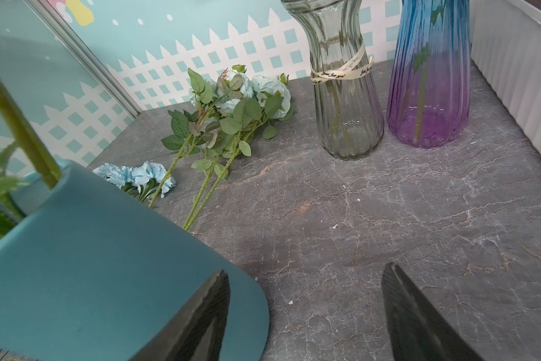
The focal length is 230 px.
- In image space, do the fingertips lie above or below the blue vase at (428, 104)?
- below
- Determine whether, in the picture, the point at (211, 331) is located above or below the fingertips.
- below
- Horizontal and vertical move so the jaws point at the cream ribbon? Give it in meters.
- 0.048 m right, then 0.052 m up
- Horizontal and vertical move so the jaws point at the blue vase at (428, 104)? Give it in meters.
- 0.161 m right, then 0.017 m up
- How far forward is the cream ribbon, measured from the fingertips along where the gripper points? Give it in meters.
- 0.223 m
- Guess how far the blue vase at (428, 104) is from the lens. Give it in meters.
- 0.290 m
